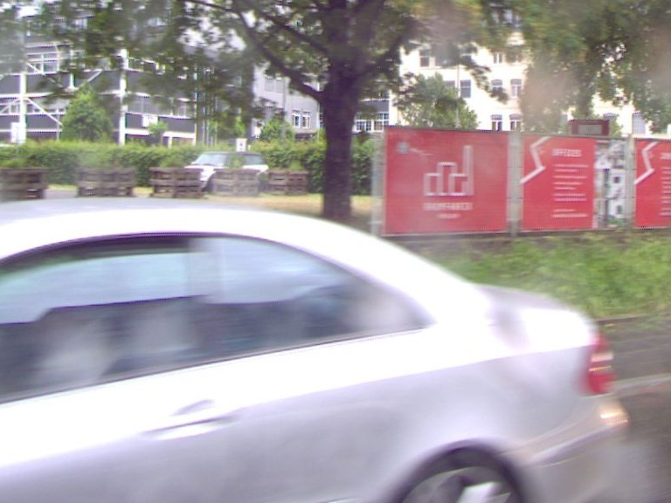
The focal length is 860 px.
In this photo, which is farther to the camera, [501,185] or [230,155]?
[230,155]

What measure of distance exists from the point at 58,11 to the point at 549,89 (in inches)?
562

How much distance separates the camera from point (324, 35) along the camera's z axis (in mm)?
14704

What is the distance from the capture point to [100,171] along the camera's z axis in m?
21.1

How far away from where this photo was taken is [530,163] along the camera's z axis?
1337 cm

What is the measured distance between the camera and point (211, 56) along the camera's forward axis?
57.6 feet

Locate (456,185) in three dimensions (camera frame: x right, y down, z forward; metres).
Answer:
(1.76, -0.95, 12.64)

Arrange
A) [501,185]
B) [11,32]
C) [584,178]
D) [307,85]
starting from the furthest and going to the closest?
[11,32]
[307,85]
[584,178]
[501,185]

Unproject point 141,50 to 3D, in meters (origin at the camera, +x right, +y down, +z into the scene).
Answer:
(-4.32, -4.30, 18.68)

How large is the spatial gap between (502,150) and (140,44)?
27.9 ft

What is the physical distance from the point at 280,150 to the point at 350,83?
55.5 ft

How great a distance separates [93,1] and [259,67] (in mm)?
3223

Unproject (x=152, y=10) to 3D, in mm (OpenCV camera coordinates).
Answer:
(-3823, -4820, 17426)

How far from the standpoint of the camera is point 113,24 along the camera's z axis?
16995 mm

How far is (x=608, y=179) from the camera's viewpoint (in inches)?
565

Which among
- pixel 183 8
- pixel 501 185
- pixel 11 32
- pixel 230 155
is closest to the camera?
pixel 501 185

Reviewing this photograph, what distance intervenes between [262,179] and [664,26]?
13.4 meters

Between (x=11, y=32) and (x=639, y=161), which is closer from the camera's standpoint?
(x=639, y=161)

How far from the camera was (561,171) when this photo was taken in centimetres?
1372

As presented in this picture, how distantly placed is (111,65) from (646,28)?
1208cm

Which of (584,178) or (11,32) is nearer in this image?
(584,178)

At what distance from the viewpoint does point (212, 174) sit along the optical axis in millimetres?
26286

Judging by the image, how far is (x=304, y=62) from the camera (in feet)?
58.1
